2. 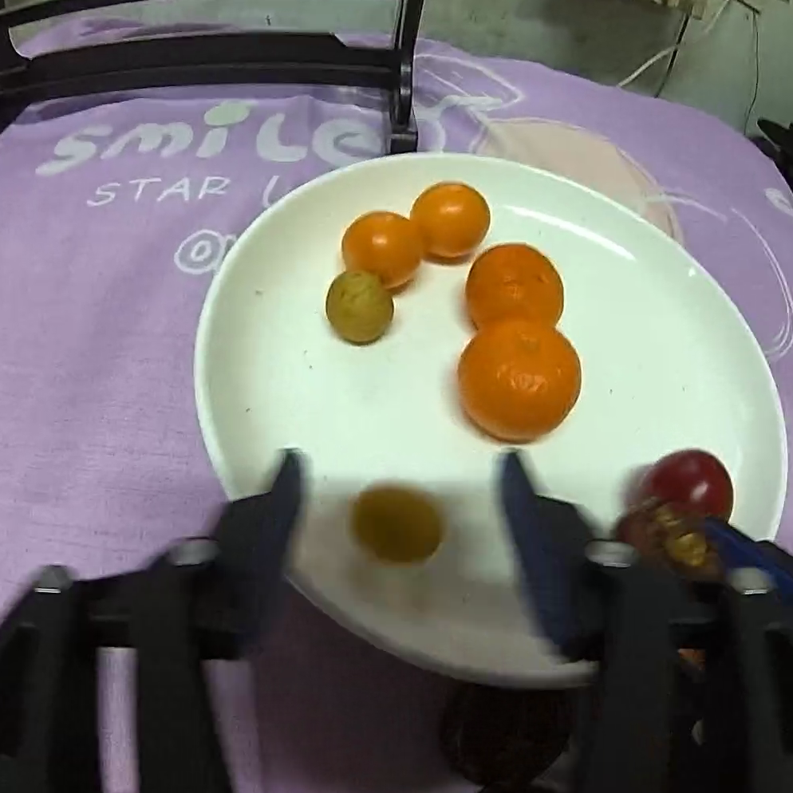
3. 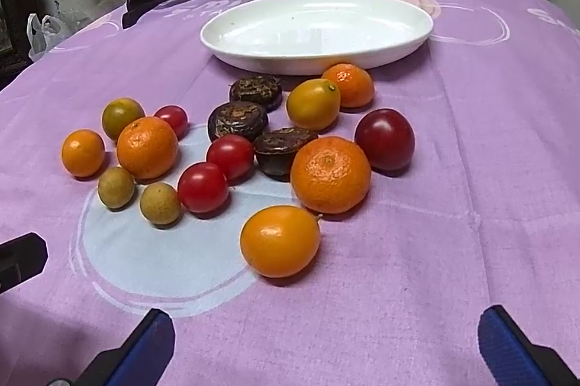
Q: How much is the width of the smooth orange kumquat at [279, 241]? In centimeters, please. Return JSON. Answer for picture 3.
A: {"estimate_cm": 3.9}
